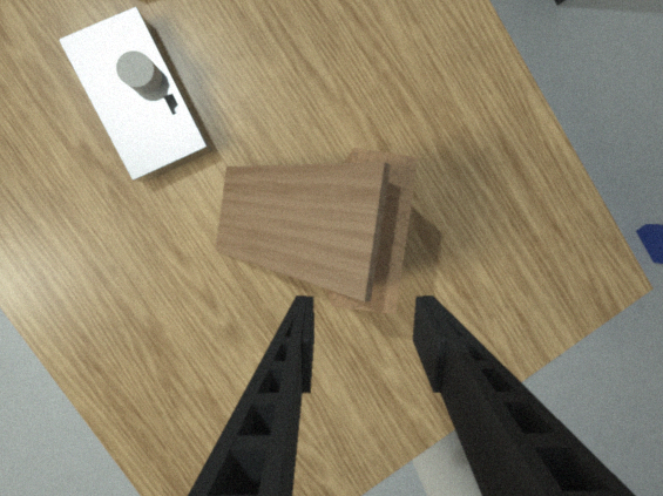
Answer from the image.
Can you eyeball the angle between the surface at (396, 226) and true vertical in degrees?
90
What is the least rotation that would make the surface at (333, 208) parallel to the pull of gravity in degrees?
41
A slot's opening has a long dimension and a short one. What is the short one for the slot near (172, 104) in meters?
0.010
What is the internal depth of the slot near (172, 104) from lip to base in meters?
0.013
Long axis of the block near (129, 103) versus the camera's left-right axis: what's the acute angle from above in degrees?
64
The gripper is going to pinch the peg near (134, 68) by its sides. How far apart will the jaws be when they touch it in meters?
0.031
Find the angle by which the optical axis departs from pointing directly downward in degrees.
7
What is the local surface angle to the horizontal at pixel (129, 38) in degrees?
0
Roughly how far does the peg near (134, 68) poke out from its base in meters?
0.017
